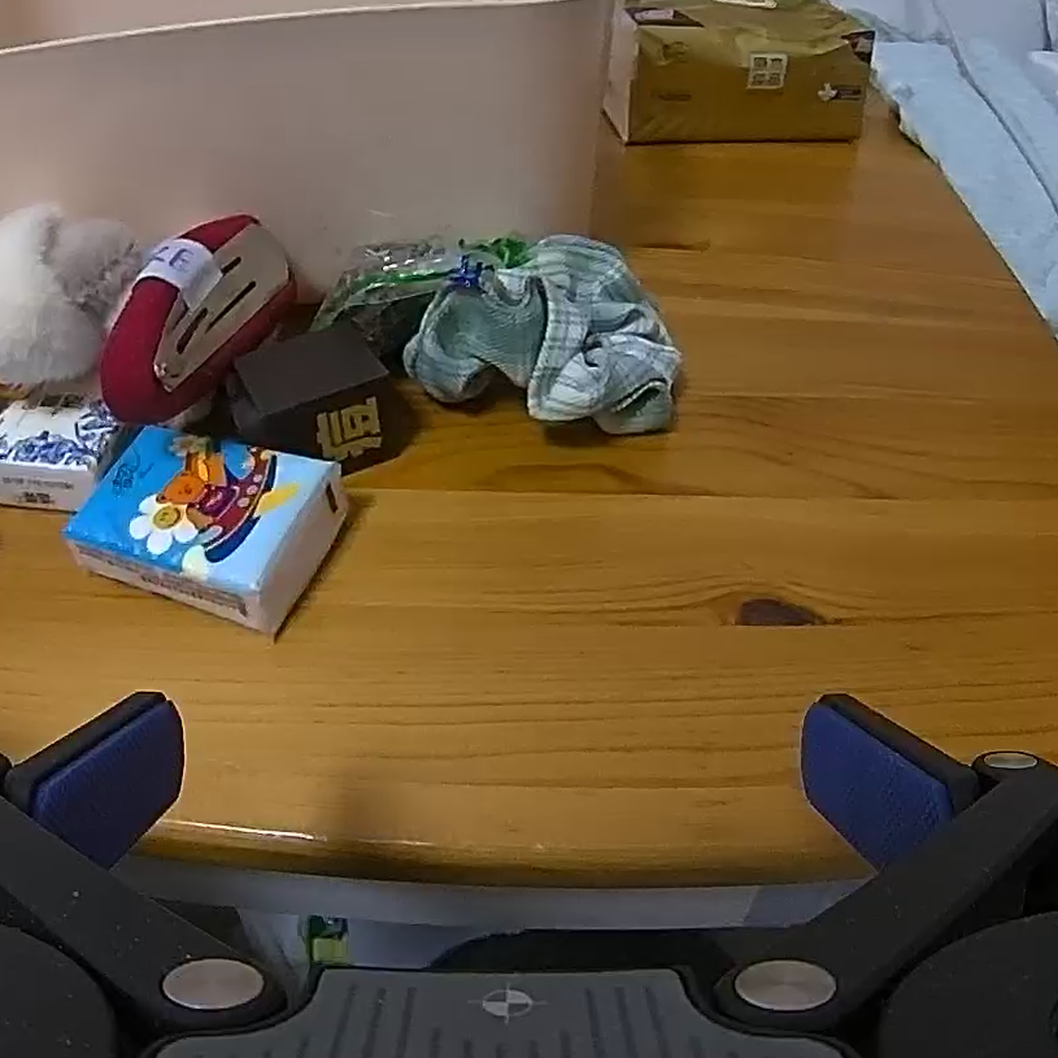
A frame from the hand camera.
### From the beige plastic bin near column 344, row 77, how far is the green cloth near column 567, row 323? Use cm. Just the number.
10.5

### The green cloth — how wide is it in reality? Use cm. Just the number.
8.0

